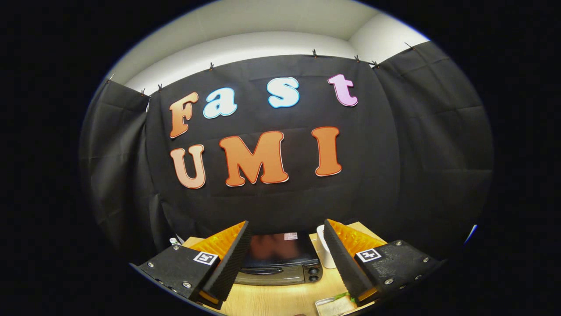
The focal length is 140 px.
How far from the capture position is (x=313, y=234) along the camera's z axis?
2.332 feet

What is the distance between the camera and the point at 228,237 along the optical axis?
103 millimetres

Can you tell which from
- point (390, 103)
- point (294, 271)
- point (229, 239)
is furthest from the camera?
point (390, 103)

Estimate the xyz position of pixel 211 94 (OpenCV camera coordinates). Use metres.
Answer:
(-0.476, -0.516, 0.736)

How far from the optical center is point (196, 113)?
29.11 inches

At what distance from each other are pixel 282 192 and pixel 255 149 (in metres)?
0.303

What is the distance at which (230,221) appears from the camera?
770 mm

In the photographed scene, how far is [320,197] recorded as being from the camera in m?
0.763

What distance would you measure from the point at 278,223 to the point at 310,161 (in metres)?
0.443

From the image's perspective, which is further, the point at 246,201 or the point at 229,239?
the point at 246,201

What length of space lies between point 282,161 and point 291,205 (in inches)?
10.94

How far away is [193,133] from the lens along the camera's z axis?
744 millimetres

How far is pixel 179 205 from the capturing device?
0.782 metres

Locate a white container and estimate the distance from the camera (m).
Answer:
[325,252], 0.395 m

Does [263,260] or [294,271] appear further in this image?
[263,260]

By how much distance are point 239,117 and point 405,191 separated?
1.208m

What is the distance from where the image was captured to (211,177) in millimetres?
753

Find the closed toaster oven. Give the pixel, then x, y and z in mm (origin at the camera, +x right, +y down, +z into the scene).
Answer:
[280, 261], at (-11, 314, 315)

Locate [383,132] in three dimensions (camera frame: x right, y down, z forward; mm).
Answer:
(642, -234, 751)

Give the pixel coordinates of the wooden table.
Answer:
(271, 300)
